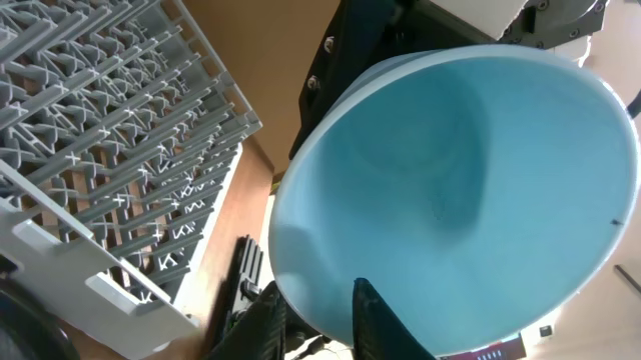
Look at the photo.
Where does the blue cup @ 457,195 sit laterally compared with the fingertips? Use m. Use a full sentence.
The TCP must translate sideways to align with the blue cup @ 457,195, by 0.060 metres right.

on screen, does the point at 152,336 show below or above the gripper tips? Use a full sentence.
The point at 152,336 appears below the gripper tips in the image.

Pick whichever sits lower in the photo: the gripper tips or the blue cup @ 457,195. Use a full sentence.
The gripper tips are lower in the photo.

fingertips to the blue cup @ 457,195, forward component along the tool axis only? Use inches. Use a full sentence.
The approach depth from the fingertips to the blue cup @ 457,195 is about 2.1 inches.

